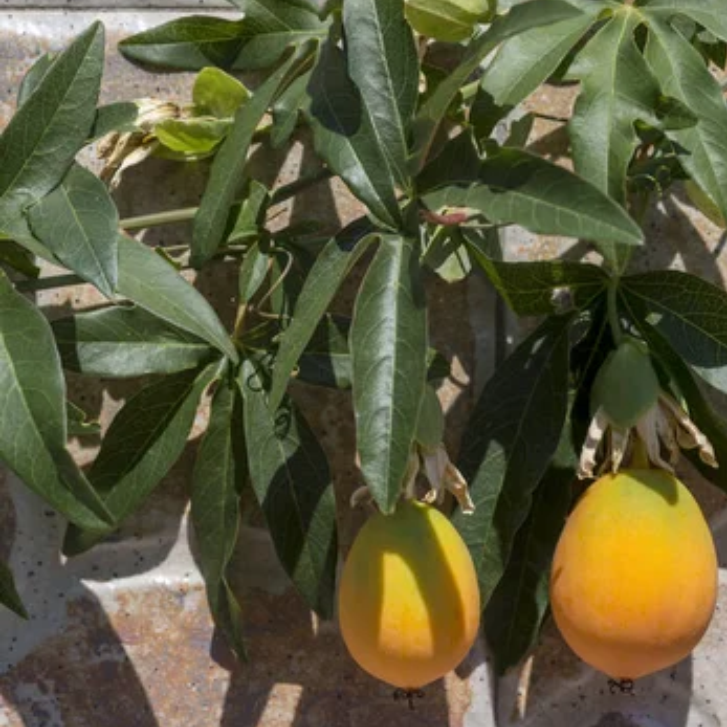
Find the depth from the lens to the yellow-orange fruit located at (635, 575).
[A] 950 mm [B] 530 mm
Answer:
[B] 530 mm
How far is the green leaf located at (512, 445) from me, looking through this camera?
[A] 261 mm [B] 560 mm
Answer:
[B] 560 mm
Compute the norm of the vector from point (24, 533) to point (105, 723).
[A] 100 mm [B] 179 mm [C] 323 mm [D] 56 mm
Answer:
[D] 56 mm
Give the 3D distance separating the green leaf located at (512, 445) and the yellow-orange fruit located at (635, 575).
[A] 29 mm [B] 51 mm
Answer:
[B] 51 mm
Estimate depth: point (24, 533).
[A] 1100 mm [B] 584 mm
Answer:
[B] 584 mm
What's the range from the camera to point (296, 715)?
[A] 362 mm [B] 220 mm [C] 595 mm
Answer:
[C] 595 mm
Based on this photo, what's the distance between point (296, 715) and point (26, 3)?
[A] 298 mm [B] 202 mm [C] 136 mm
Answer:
[B] 202 mm
